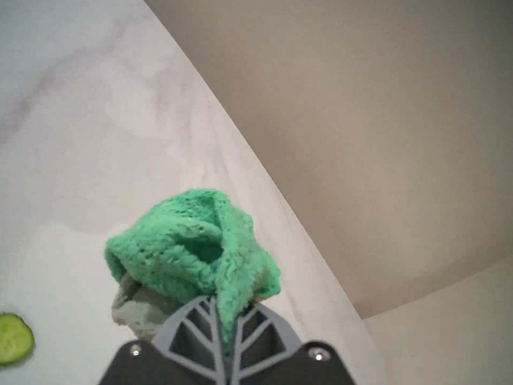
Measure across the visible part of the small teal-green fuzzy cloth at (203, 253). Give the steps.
Real size ≈ 5.1 cm
Endpoints: (166, 296), (242, 210)
Size in the image = √((242 - 166)² + (296 - 210)²) = 115 px
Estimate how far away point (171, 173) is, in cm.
33.8
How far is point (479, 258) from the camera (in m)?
0.84
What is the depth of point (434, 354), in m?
0.78
